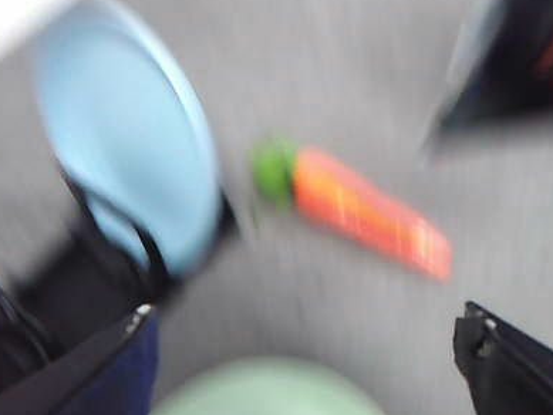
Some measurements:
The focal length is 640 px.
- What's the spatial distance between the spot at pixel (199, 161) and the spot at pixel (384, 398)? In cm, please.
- approximately 21 centimeters
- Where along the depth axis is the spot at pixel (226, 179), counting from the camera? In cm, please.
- approximately 58 centimeters
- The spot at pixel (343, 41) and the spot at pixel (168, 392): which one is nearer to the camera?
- the spot at pixel (168, 392)
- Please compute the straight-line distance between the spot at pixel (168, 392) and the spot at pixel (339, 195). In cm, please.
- approximately 19 centimeters
